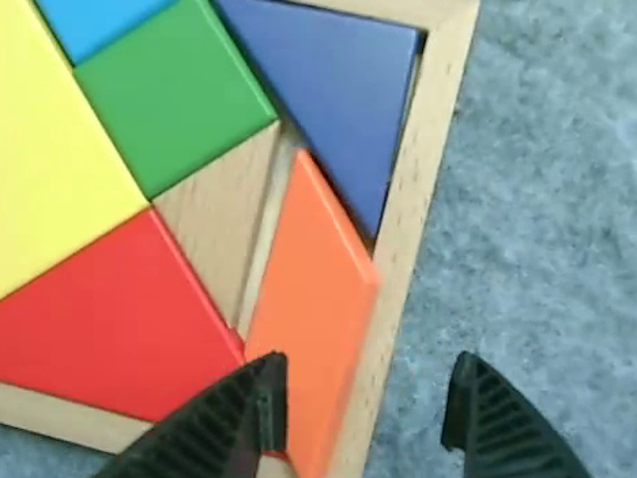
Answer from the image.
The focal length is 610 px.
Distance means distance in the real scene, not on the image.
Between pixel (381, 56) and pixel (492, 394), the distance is 80 millimetres.
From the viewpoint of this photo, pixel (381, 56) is 144 millimetres away.
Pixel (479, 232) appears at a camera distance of 144 millimetres.
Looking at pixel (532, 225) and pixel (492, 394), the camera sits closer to pixel (492, 394).
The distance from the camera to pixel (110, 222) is 147 millimetres.
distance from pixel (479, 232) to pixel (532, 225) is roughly 12 millimetres
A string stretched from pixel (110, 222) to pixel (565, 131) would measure 108 millimetres.
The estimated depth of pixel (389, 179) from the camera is 142 millimetres.
